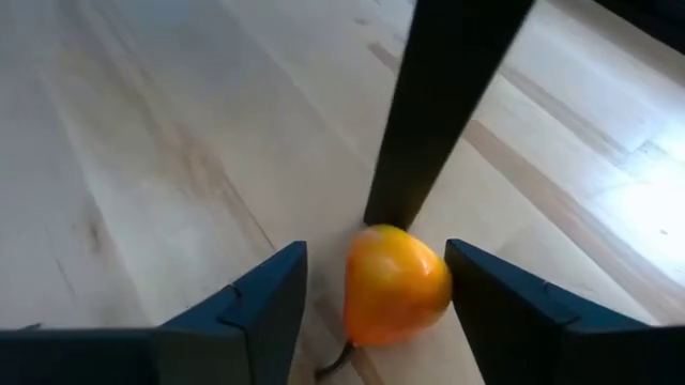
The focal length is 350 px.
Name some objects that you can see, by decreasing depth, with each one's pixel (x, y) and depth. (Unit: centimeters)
1. orange pepper: [397, 287]; 8.9 cm
2. black furniture leg: [453, 51]; 5.4 cm

